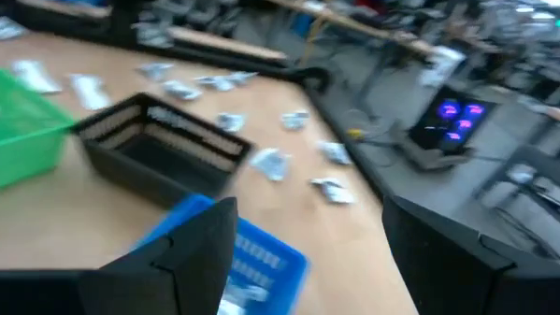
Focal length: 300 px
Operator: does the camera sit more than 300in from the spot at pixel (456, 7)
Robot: Nope
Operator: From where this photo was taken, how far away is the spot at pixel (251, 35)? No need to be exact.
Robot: Roughly 304cm
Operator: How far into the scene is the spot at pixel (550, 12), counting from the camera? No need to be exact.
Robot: Roughly 355cm
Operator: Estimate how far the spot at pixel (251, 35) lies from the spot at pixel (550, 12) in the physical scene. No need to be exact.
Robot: Roughly 356cm
